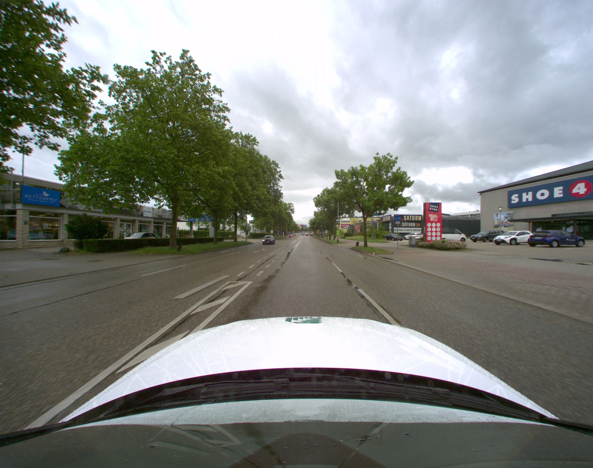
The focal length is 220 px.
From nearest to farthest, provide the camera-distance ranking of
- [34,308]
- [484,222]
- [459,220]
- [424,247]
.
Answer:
1. [34,308]
2. [424,247]
3. [484,222]
4. [459,220]

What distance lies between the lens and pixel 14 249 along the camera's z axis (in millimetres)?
18952

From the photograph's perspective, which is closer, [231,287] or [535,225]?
[231,287]

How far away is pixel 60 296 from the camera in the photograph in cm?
576

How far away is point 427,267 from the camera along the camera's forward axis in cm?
970

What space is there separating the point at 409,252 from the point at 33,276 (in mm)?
20594

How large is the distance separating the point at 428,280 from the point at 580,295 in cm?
310

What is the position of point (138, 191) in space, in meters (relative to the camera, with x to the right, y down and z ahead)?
(-10.35, -2.63, 14.19)

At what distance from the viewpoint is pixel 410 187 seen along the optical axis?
18.2 m

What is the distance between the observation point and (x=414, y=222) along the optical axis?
5682 cm

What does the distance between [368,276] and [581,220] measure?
44368mm

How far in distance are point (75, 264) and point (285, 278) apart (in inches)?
467

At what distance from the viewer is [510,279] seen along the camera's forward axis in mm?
6847

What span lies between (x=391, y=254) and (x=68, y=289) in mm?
16116

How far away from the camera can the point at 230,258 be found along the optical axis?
14.5 m

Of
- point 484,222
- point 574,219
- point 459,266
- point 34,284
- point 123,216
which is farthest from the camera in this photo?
point 484,222

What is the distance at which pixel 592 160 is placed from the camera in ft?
117

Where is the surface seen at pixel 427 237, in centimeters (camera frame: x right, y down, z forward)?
(1242, 45, 2174)

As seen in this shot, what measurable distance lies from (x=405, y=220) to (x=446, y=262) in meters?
50.0

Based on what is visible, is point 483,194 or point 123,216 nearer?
point 123,216

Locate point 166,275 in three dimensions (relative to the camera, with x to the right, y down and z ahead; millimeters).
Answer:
(-5248, 1649, 8711)

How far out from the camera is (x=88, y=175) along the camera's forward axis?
539 inches
